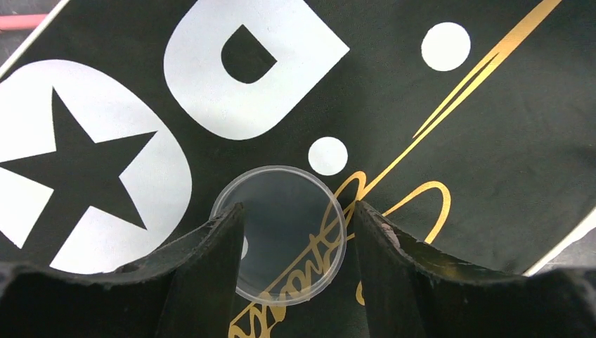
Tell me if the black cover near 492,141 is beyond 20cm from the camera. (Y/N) N
